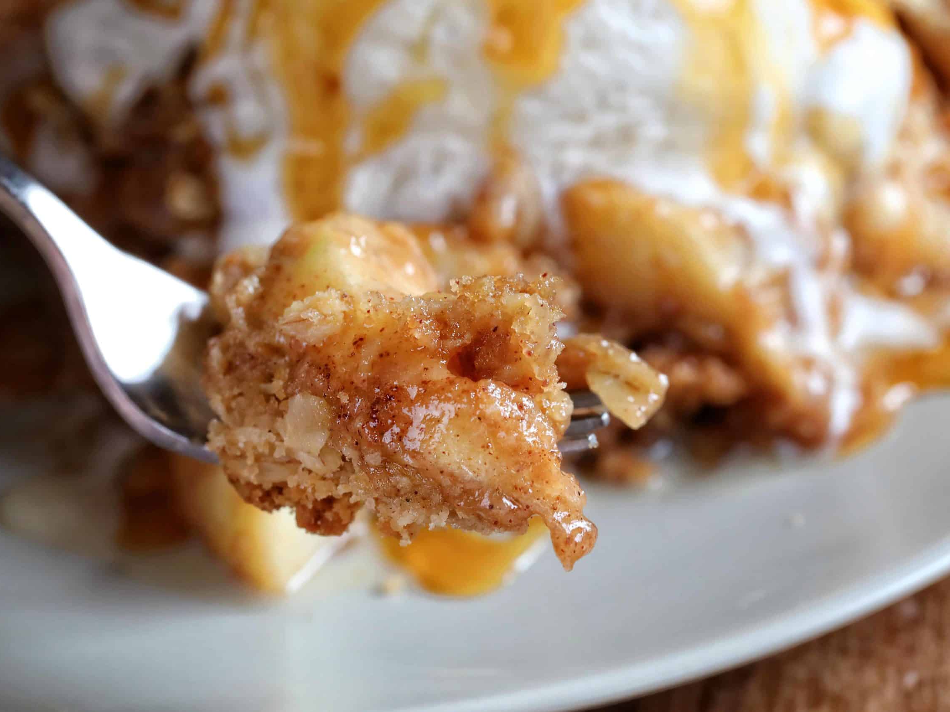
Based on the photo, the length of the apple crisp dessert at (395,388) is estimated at 4.7 centimeters.
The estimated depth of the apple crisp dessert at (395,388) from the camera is 17.3 centimeters.
